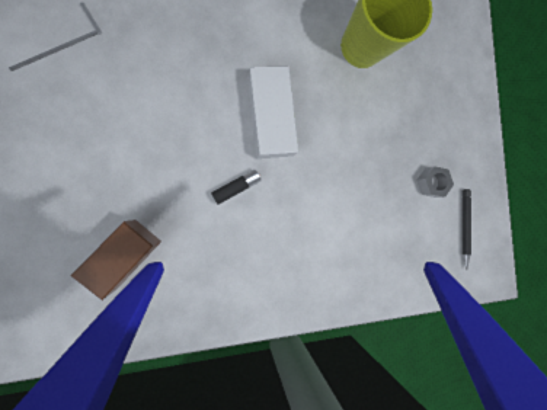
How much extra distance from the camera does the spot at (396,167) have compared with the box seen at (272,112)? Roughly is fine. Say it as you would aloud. Five centimetres.
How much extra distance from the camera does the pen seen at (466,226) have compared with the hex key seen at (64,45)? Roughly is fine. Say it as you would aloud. Six centimetres.
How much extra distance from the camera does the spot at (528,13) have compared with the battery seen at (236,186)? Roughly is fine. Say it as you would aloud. Seventy-nine centimetres.
